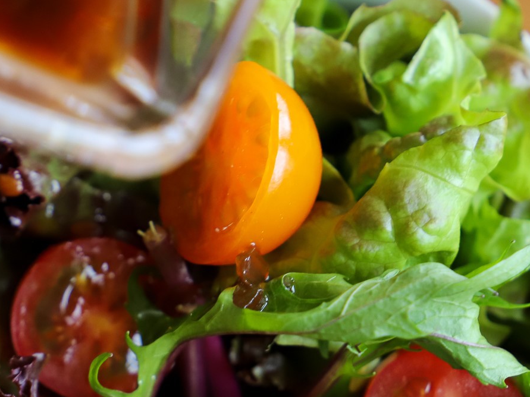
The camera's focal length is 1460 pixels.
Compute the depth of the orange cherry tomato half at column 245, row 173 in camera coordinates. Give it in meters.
0.220 meters
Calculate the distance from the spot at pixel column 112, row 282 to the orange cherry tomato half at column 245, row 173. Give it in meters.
0.033 meters
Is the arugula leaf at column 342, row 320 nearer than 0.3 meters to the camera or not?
yes
